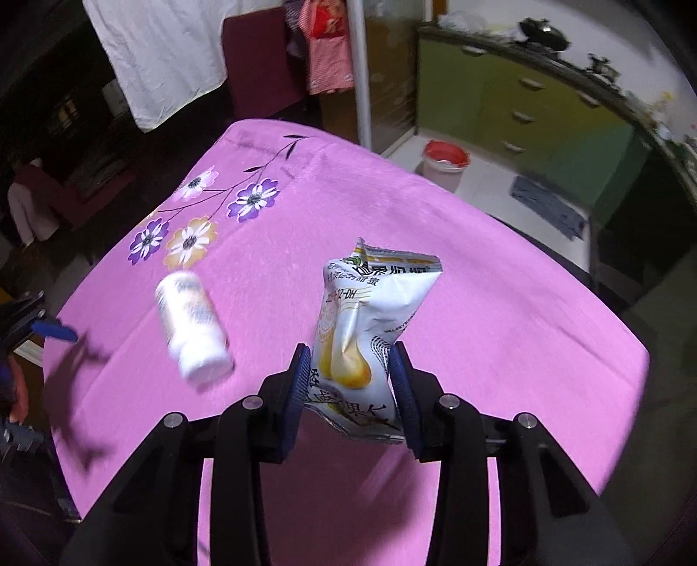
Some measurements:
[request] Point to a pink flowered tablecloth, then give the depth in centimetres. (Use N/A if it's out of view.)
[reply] <479, 331>, 17.5 centimetres
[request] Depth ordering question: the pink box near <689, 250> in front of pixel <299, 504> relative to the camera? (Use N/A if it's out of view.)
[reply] N/A
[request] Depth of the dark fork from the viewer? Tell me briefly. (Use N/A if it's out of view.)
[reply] N/A
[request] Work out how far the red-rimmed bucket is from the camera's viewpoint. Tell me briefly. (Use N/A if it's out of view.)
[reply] The distance between the lens and the red-rimmed bucket is 117.4 centimetres.
